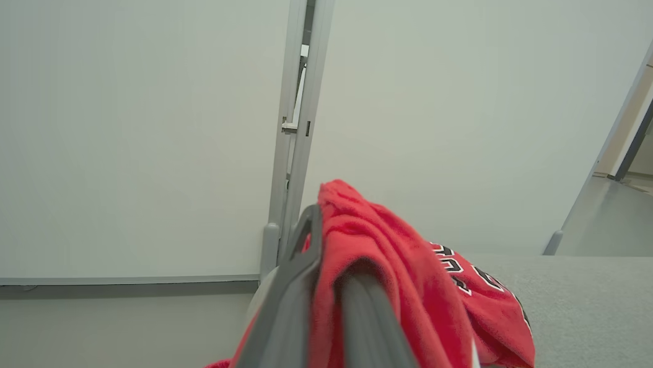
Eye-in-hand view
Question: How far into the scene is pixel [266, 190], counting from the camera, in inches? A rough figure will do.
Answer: About 28 inches.

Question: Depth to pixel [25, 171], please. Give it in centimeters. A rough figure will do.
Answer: About 56 centimeters.

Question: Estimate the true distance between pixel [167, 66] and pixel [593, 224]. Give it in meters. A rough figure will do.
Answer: About 2.61 meters.

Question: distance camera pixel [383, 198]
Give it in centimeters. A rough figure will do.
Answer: About 81 centimeters.

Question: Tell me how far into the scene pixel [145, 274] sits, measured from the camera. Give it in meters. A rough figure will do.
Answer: About 0.72 meters.

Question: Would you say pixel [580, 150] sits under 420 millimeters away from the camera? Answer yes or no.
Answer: No.

